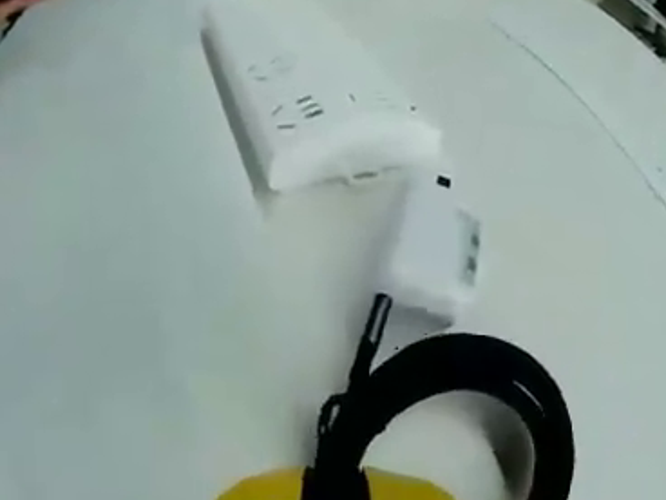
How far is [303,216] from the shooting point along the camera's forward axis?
184mm

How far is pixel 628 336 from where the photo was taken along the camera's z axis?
161 mm

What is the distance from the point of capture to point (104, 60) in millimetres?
262

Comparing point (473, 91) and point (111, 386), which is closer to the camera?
point (111, 386)

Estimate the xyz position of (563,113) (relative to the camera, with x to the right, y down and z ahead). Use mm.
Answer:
(189, -121, 263)

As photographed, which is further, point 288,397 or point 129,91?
point 129,91

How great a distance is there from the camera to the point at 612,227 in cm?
20.1

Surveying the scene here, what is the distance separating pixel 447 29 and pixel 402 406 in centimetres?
34.2

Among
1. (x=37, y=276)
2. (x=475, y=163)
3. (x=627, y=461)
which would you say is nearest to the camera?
(x=627, y=461)

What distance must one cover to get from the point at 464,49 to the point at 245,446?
0.337 m

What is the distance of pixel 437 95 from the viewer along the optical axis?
0.243 m

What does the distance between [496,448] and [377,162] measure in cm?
14.2

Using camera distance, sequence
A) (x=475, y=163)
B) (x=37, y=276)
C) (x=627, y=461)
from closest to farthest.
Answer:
1. (x=627, y=461)
2. (x=37, y=276)
3. (x=475, y=163)

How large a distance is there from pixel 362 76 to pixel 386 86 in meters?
0.014

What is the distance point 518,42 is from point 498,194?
0.255 meters

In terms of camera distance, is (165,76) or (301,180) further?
(165,76)

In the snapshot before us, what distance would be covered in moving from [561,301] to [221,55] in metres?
0.255

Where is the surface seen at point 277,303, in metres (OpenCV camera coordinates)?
(-0.025, 0.024, 0.170)

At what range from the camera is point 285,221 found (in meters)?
0.183

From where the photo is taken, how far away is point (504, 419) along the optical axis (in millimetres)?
137

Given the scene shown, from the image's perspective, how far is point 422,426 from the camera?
0.134 meters

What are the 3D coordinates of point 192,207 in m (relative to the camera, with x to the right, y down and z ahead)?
(-0.072, -0.024, 0.189)

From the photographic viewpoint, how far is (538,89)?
27.6 centimetres
